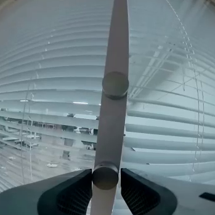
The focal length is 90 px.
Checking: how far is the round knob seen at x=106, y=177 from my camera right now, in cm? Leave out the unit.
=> 8.3
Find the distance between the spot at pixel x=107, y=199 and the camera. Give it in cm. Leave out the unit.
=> 8.4
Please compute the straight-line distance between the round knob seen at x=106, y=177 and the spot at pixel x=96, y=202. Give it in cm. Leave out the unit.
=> 4.9
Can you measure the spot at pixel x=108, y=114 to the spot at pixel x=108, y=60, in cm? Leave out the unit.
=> 7.3
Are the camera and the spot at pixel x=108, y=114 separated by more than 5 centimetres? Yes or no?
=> Yes.
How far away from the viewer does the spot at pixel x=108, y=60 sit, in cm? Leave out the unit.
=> 12.2
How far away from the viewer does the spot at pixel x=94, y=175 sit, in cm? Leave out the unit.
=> 8.4
